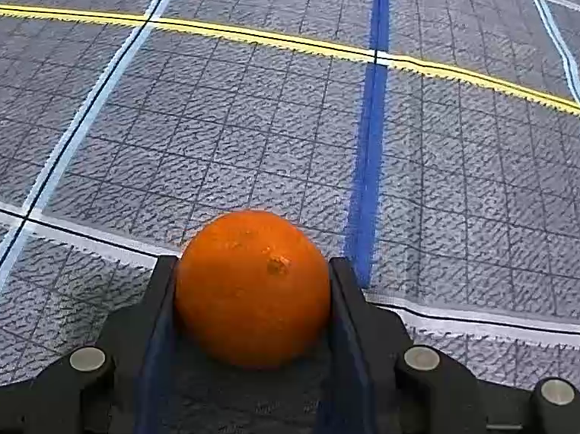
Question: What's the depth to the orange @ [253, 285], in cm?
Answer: Approximately 10cm.

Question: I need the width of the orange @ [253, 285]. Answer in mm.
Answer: Approximately 35mm.

